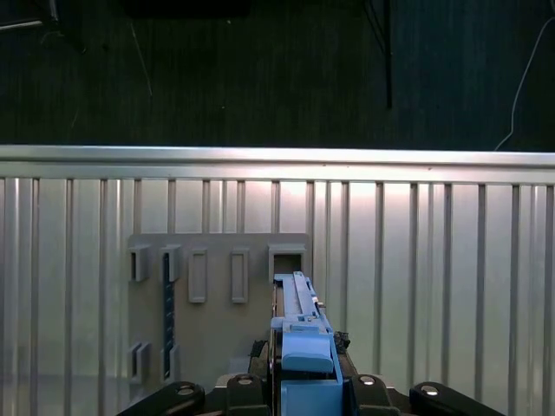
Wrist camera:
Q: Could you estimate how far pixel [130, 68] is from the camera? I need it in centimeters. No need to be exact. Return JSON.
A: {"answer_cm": 123}
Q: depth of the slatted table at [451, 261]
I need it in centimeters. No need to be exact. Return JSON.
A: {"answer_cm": 40}
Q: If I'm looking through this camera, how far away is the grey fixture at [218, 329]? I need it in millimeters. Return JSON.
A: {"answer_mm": 383}
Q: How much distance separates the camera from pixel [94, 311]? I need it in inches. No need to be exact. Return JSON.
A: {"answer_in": 15}
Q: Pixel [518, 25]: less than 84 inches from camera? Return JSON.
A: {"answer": true}
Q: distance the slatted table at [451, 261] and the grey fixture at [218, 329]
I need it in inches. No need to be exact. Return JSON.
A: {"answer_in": 11}
